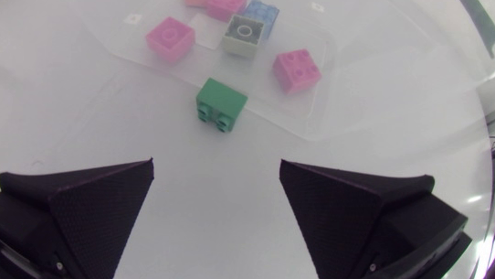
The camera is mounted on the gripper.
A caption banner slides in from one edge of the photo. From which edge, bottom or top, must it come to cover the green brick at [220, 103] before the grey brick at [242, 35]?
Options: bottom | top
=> bottom
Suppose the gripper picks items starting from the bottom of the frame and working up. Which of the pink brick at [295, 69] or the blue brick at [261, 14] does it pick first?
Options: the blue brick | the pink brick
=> the pink brick
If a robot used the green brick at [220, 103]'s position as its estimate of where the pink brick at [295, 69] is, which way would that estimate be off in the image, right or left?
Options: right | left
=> left
